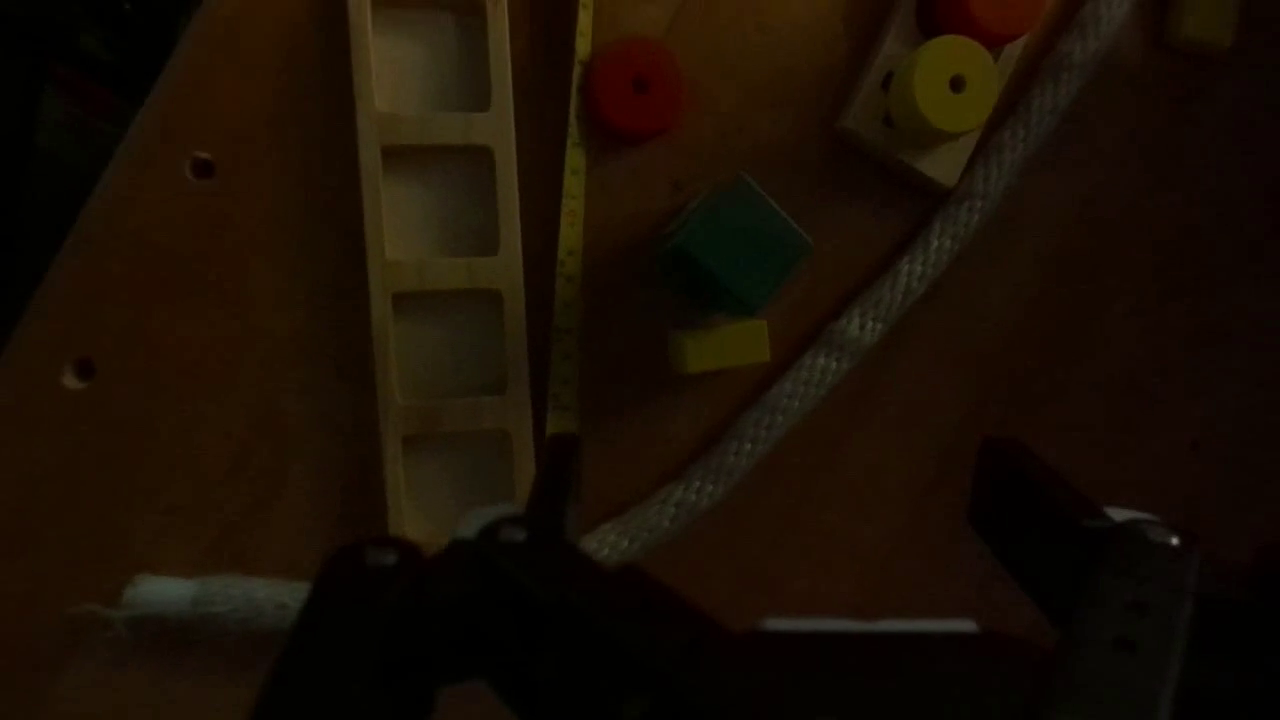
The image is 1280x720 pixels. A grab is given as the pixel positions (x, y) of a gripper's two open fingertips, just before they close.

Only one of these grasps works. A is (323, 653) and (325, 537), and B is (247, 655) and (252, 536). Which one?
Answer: B

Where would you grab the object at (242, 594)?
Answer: [[209, 649], [216, 541]]

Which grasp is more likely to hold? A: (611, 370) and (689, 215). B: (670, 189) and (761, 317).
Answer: B

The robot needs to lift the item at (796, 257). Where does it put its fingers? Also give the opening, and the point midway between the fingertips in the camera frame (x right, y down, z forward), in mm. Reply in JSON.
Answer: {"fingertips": [[662, 194], [773, 310]], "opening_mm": 58, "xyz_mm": [27, -39, 261]}

